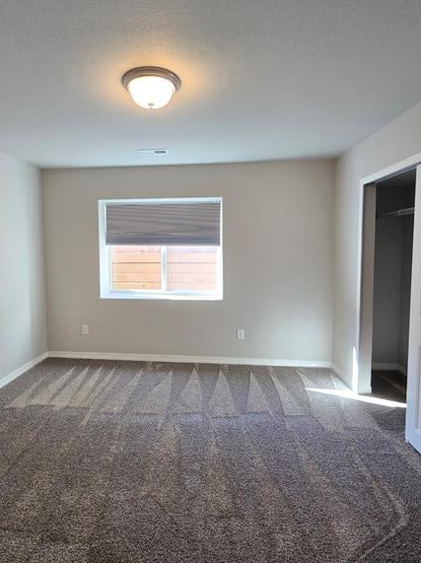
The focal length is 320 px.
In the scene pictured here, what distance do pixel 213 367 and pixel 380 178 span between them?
269 centimetres

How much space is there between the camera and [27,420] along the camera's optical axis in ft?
8.92

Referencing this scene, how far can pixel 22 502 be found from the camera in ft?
6.08

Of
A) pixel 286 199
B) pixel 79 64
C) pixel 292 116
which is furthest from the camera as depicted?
pixel 286 199

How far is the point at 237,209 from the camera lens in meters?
4.02

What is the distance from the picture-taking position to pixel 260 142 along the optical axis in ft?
10.4

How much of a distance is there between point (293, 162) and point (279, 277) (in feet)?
4.60

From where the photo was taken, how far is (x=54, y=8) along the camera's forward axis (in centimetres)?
126

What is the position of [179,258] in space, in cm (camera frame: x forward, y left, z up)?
(425, 42, 31)

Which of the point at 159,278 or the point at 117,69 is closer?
the point at 117,69

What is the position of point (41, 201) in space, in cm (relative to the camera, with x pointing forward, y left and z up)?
(403, 224, 106)

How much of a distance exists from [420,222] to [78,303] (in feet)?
12.4

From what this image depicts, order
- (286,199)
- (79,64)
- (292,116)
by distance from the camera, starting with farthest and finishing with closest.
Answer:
(286,199)
(292,116)
(79,64)

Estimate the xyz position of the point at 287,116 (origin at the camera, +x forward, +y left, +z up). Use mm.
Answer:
(2552, -596, 1304)

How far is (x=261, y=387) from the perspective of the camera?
3.54 metres

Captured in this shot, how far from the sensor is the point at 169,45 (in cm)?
157

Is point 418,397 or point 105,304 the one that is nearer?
point 418,397

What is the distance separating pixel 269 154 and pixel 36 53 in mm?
2582

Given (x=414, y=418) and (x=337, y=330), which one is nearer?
(x=414, y=418)

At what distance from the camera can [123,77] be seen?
1.81 meters

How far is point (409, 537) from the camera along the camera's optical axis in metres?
1.81

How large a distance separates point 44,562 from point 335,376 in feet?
10.7

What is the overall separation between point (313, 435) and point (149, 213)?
3.03 m
